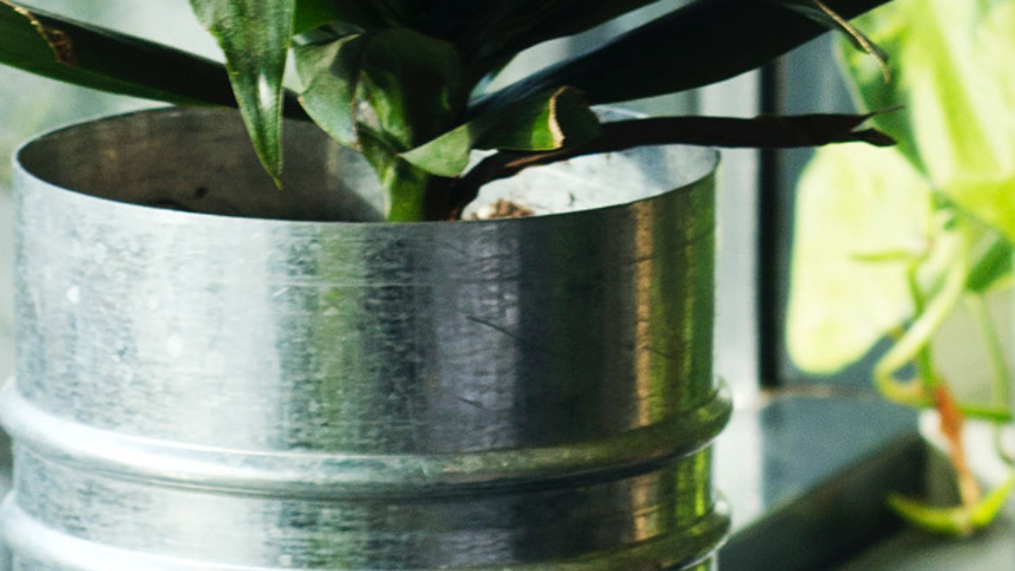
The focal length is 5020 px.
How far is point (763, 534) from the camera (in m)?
1.442
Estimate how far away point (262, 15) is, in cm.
84.7
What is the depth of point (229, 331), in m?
0.879
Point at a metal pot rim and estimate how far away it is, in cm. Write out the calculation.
Position in the image: (315, 175)
Opposite edges: (18, 162), (711, 180)
Apparent span = sqrt((711 - 18)^2 + (180 - 162)^2) = 693 px
True span ≈ 13.3 cm
Depth = focal length * true span / apparent span = 5020 * 13.3 / 693 = 96.3 cm
